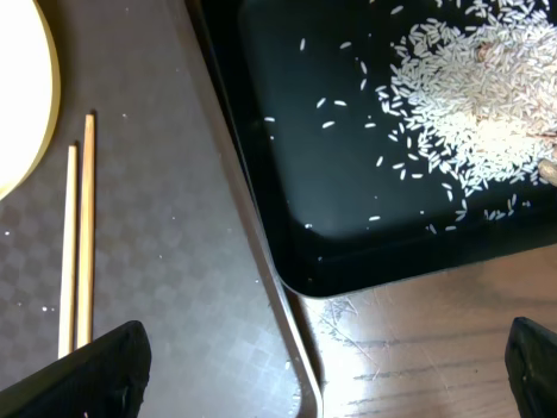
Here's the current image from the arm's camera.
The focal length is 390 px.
whats the distance gripper tips -> the black tray located at (x=319, y=186)
I need it in mm.
Answer:
Roughly 153 millimetres
find the forward offset of the yellow plate located at (x=2, y=64) from the fingertips along the gripper's axis
I need it in mm.
Answer:
Roughly 176 millimetres
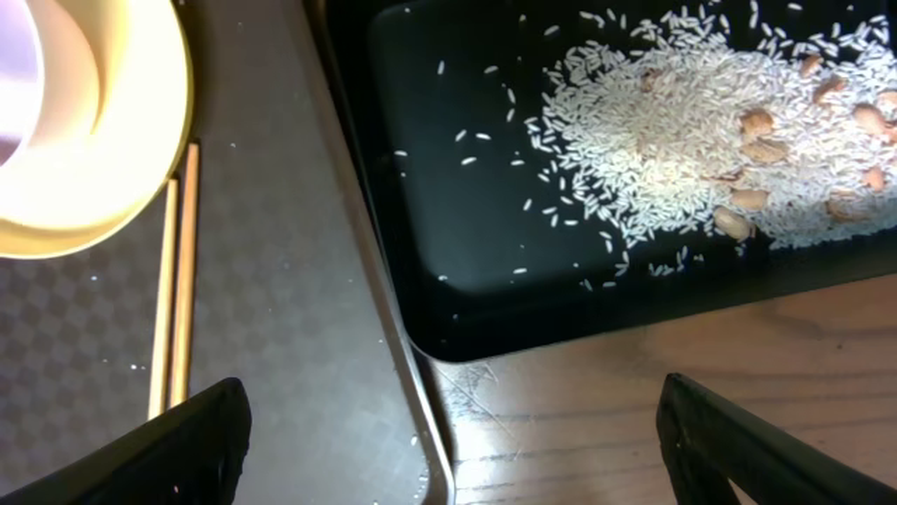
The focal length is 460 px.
whats the distance gripper tips -> the black tray located at (x=459, y=233)
I need it in mm.
Answer:
Roughly 154 millimetres
find the forward offset of the yellow plate located at (x=76, y=195) from the fingertips along the gripper's axis
I need it in mm.
Answer:
Roughly 165 millimetres
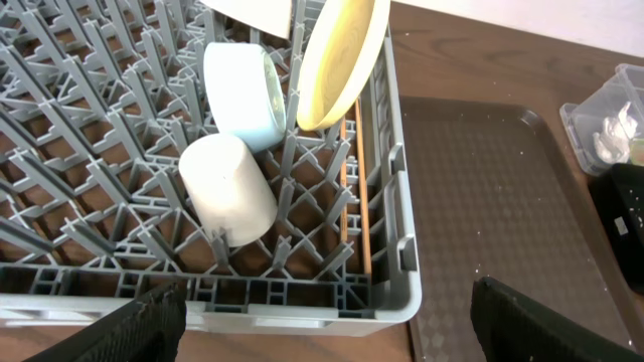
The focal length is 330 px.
whats the distance gripper tips -> the yellow plate located at (x=345, y=43)
I need it in mm.
Answer:
Roughly 329 millimetres
